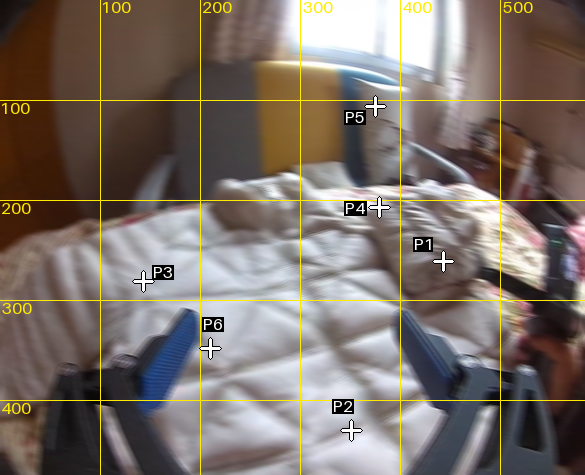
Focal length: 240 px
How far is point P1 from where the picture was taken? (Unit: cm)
24.7cm
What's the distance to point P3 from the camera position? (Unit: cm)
22.0cm
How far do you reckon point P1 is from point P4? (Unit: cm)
13.0cm
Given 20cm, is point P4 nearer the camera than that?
No
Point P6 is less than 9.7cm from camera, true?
No
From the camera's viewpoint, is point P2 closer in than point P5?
Yes
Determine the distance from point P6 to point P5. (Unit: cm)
109.6cm
